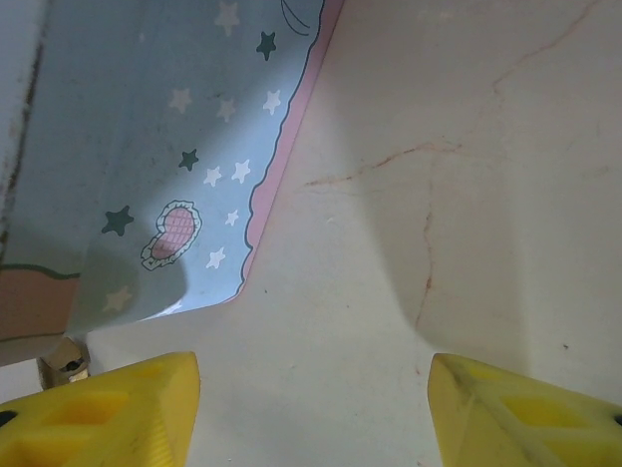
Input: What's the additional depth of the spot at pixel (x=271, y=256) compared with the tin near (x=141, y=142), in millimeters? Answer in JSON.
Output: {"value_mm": 48}
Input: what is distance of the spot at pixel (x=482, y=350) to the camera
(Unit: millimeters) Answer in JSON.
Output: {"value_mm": 94}
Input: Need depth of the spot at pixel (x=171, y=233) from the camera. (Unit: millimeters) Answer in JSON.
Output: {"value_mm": 93}
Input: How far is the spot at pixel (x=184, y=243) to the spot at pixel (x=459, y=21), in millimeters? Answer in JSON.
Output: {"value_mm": 88}
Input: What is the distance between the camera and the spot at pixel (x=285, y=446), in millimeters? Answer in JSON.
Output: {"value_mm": 122}
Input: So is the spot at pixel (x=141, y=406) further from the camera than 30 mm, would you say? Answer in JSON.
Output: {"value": true}
